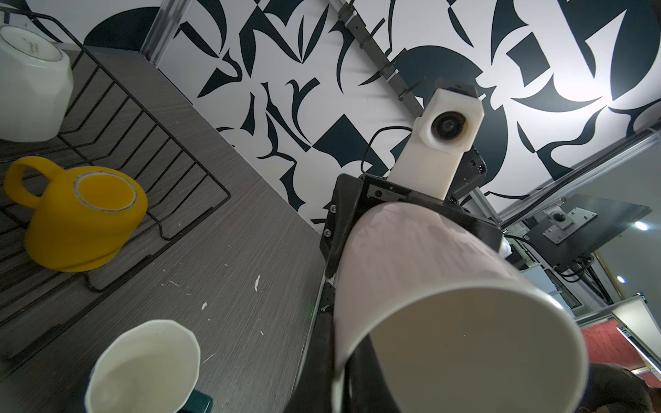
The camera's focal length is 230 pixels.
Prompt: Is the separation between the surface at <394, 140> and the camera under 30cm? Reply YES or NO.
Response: NO.

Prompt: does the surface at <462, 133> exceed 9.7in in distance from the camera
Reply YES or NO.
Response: NO.

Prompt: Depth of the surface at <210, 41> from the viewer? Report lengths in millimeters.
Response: About 626mm.

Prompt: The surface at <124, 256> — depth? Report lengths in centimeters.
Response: About 33.4cm.

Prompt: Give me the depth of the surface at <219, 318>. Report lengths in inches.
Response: About 15.2in.

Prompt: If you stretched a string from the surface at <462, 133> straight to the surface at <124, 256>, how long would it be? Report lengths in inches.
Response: About 17.8in.

